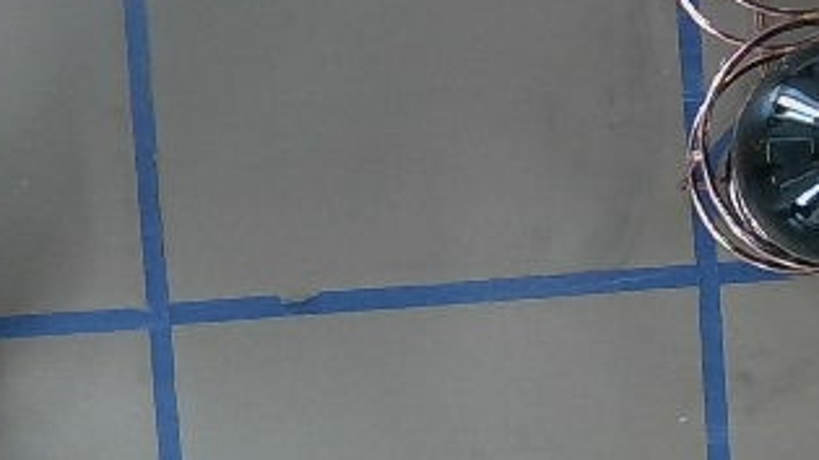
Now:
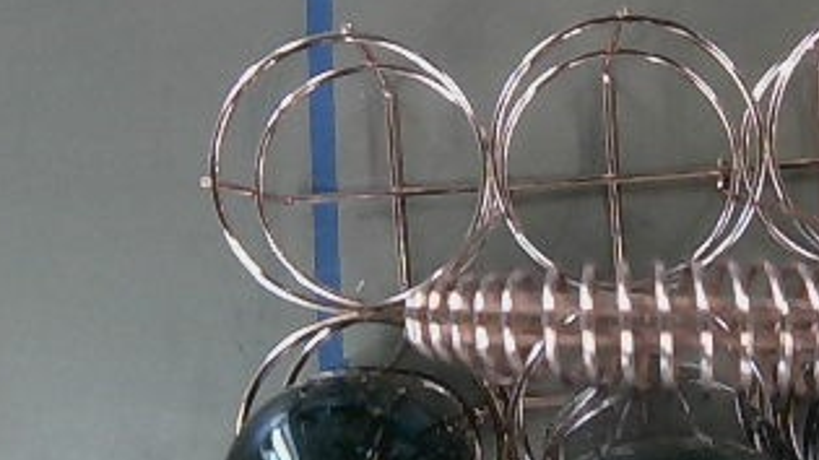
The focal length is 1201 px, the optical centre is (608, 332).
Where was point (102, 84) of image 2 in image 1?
out of view
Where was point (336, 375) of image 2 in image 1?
out of view
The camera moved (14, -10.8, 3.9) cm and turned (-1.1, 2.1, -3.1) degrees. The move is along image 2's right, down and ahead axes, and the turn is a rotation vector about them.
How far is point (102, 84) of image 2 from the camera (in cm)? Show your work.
In image 1: out of view, so can't triangulate
Depth by eye ≈ 48.4 cm
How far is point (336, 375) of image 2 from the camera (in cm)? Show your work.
In image 1: out of view, so can't triangulate
Depth by eye ≈ 33.8 cm
